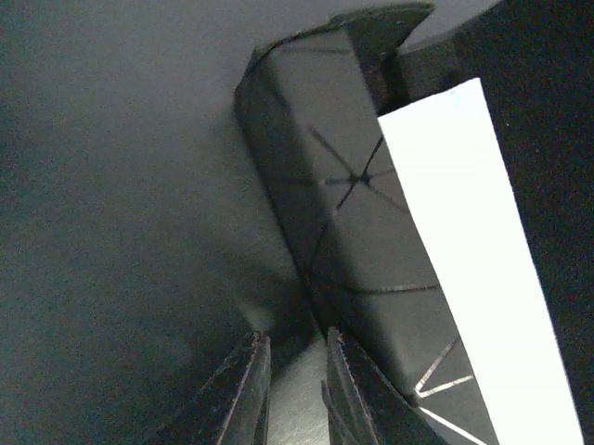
What distance is the spot at (222, 44) from the camera at? I need it in cm. 10.1cm
Is the spot at (434, 158) less than 4.9cm out from the lens? nope
distance camera the spot at (213, 84)
I need it in cm. 10.0cm
What's the depth to the spot at (107, 141)? I need it in cm. 8.8cm
